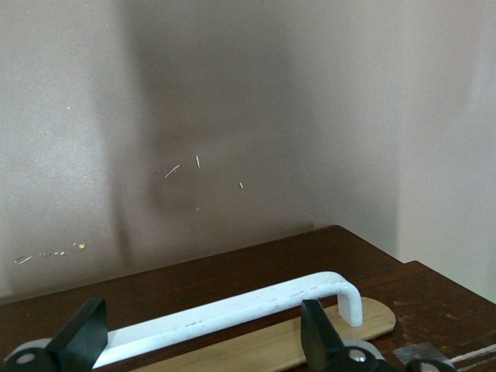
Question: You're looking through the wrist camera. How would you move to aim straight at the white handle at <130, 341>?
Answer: left 31 mm; down 7 mm

